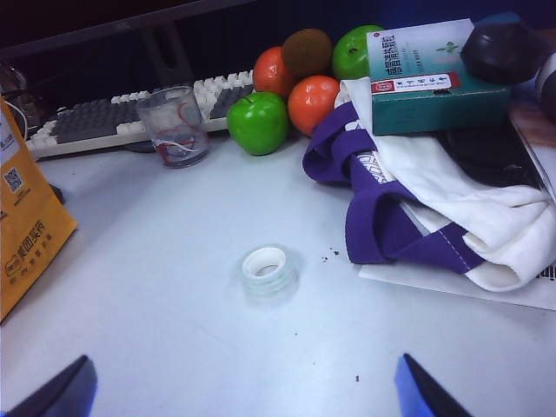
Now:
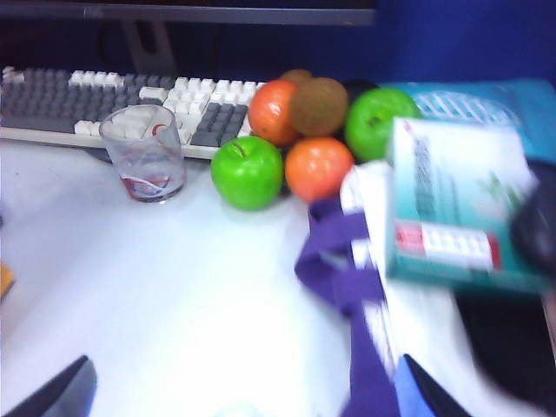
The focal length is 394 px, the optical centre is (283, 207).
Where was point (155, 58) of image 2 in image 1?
[176, 70]
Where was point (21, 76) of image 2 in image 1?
[71, 110]
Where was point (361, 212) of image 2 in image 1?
[349, 101]
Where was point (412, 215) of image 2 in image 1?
[384, 77]
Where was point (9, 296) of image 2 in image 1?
[73, 237]
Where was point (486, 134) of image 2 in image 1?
[443, 24]
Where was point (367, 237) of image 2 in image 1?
[356, 118]
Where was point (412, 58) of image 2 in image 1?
[386, 20]
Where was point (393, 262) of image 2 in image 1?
[373, 110]
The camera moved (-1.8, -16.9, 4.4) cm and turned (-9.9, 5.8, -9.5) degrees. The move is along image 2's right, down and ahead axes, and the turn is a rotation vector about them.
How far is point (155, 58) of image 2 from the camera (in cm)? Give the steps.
In image 1: (176, 70)
Lens distortion: small
With the camera's turn undone = (176, 70) rotated by (9.9, -5.8, 9.5) degrees = (154, -40)
Shift in y = -40 - 58 = -98 px
Pixels from centre = -40 - 207 = -247 px
Depth = (focal length · move down - pixels from centre · move ahead) / shift = (394 · (-16.9) - (-247) · 4.4) / (-98) = (-6658.6 - (-1086.8)) / (-98) = -5571.8 / (-98) = 56.9 cm
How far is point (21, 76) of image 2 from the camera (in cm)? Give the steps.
In image 1: (71, 110)
Lens distortion: small
With the camera's turn undone = (71, 110) rotated by (9.9, -5.8, 9.5) degrees = (27, -18)
Shift in y = -18 - 76 = -94 px
Pixels from centre = -18 - 207 = -225 px
Depth = (focal length · move down - pixels from centre · move ahead) / shift = (394 · (-16.9) - (-225) · 4.4) / (-94) = (-6658.6 - (-990)) / (-94) = -5668.6 / (-94) = 60.3 cm
